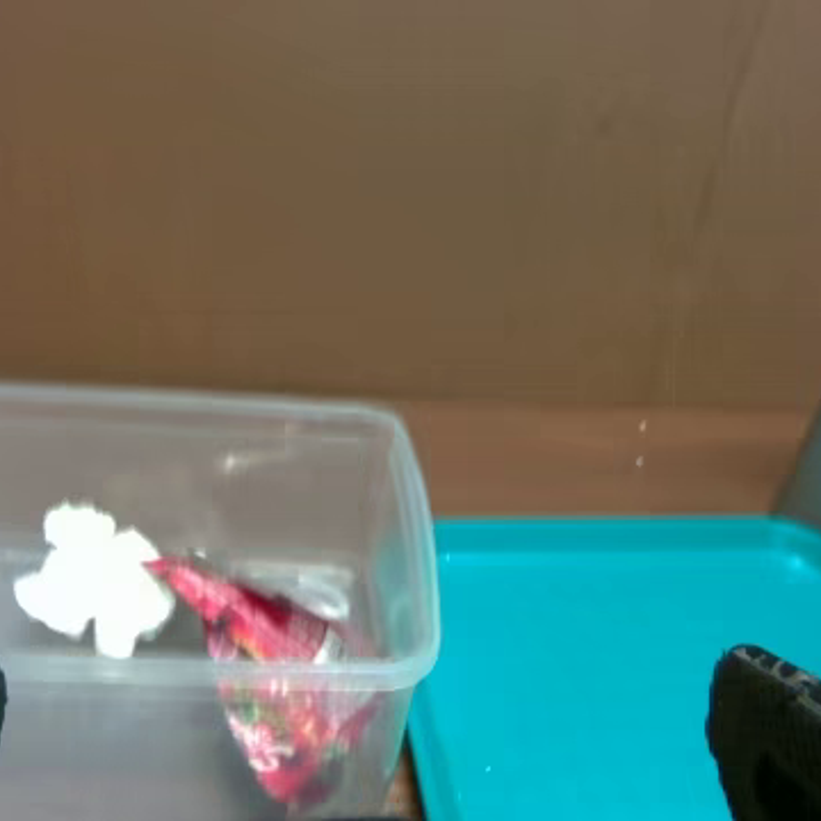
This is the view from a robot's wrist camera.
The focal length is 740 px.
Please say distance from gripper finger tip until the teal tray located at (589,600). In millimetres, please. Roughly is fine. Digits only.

356

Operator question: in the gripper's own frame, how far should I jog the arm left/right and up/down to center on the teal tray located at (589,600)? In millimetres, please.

130 right; 208 down

